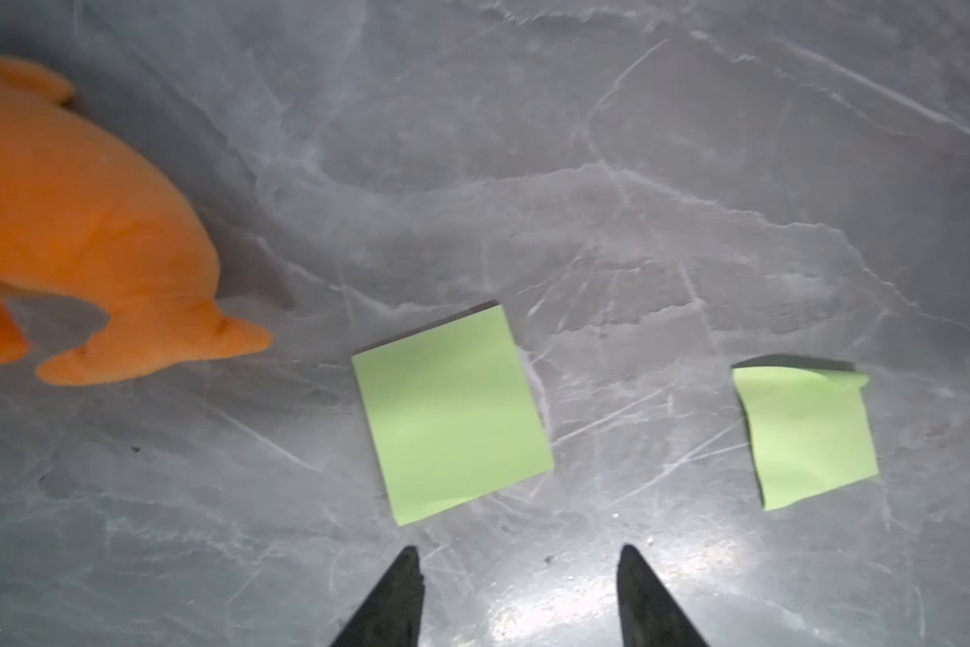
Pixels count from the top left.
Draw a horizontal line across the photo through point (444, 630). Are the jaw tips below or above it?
above

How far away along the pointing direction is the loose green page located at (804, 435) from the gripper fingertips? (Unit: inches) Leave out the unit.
4.1

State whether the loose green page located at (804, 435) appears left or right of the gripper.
right

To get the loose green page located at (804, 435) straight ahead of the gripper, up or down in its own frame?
down

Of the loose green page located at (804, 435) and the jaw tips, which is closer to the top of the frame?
the loose green page located at (804, 435)

